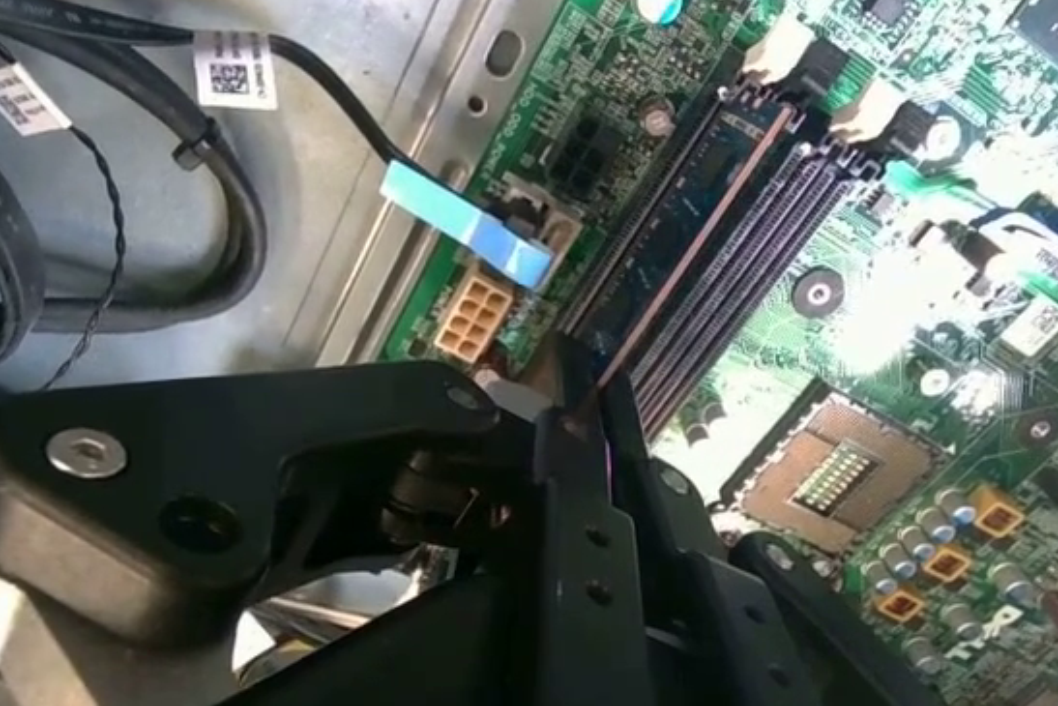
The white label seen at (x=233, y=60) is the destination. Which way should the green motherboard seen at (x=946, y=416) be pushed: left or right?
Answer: Left.
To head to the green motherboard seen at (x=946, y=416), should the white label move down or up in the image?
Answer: Down.
